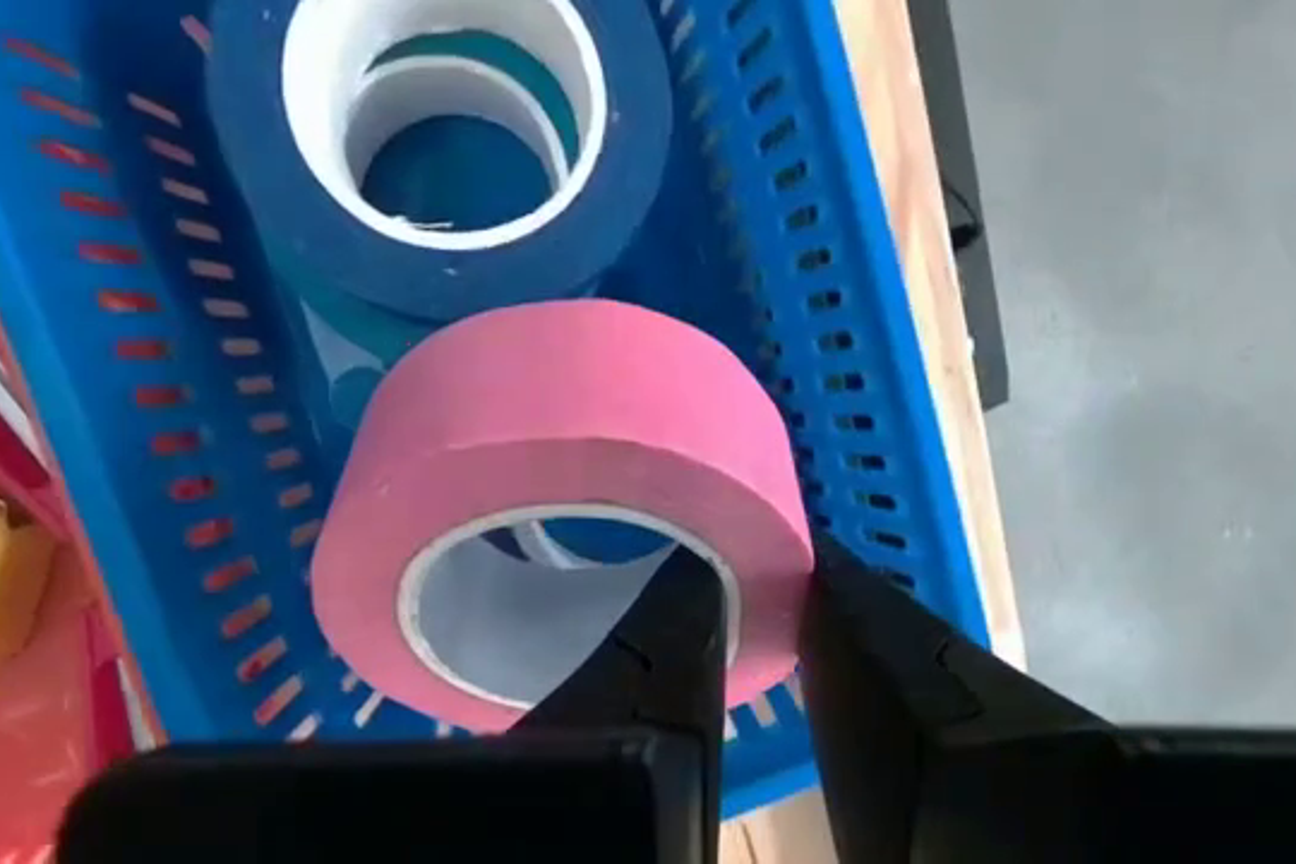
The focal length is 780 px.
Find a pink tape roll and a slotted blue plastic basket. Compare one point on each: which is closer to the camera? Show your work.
Pink tape roll: at (570, 409), depth ≈ 8.4 cm
Slotted blue plastic basket: at (154, 332), depth ≈ 11.0 cm
Comparison: 8.4 < 11.0
Answer: pink tape roll
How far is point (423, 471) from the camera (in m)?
0.083
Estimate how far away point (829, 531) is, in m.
0.143
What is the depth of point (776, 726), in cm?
12.0
